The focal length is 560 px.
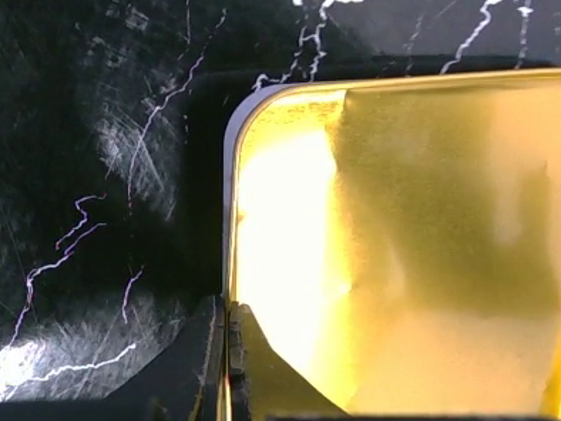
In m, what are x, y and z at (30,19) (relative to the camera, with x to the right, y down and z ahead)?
(-0.054, -0.042, 0.119)

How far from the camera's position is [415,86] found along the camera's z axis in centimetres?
16.3

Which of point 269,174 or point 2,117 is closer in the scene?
point 2,117

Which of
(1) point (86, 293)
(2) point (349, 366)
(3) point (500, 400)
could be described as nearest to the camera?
(1) point (86, 293)

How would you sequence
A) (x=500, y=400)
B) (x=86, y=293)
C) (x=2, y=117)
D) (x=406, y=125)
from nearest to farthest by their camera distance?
(x=2, y=117) → (x=86, y=293) → (x=406, y=125) → (x=500, y=400)

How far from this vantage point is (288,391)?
87mm

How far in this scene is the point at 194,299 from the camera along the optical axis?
0.159m

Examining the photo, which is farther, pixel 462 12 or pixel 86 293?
pixel 462 12

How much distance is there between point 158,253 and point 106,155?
31 mm

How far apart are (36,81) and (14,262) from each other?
4.4 cm

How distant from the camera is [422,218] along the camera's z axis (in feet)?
0.586

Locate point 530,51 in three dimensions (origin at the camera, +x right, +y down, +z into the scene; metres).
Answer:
(0.083, -0.053, 0.195)

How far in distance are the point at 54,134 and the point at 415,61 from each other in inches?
4.20

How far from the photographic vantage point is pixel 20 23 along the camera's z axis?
11.8 centimetres

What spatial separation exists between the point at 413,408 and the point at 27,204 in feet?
0.509

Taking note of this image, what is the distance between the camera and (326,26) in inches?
6.08

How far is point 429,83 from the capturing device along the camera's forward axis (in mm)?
165

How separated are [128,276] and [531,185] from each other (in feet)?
0.446

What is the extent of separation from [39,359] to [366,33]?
127 millimetres

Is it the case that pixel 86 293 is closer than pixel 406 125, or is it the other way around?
pixel 86 293

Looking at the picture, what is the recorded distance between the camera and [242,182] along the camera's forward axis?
0.147m

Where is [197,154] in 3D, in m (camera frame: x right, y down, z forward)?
(-0.022, -0.015, 0.146)

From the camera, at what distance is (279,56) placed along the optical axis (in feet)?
0.492
